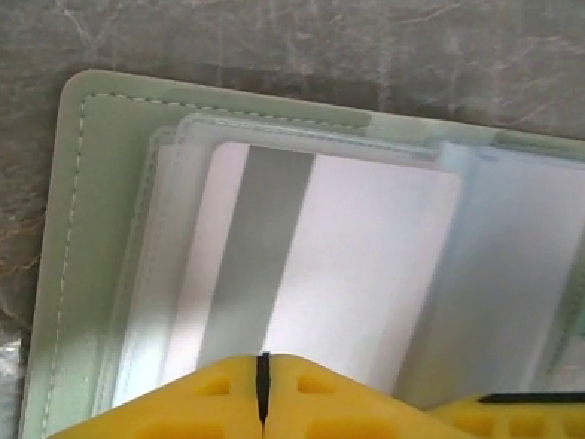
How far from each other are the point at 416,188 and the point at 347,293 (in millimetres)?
28

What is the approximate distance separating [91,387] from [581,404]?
0.111 m

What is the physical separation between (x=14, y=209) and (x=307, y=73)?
2.26 inches

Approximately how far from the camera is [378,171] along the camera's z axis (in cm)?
12.6

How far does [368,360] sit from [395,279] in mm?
22

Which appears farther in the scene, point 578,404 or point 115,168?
point 578,404

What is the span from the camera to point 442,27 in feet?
0.410

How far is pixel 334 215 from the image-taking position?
0.123 m

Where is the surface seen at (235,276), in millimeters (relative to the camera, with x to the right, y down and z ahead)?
(-11, 11, 115)

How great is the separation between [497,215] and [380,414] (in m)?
0.094

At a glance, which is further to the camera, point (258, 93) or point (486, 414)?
point (486, 414)

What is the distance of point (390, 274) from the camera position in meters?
0.139

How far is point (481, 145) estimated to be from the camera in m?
0.143

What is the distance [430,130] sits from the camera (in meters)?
0.131

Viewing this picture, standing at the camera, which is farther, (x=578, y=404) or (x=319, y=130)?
(x=578, y=404)

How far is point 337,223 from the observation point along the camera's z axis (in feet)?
0.407

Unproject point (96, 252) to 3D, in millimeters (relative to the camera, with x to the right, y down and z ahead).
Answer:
(-34, 6, 100)

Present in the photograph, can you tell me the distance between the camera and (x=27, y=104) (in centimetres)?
8.5

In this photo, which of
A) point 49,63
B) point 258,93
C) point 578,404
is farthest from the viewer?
point 578,404

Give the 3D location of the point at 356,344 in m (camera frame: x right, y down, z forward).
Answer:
(0.015, 0.029, 0.141)

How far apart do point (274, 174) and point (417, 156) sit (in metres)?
0.037

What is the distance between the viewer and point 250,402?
0.250 ft

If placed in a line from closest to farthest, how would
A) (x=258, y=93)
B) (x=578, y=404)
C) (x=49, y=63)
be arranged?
(x=49, y=63), (x=258, y=93), (x=578, y=404)
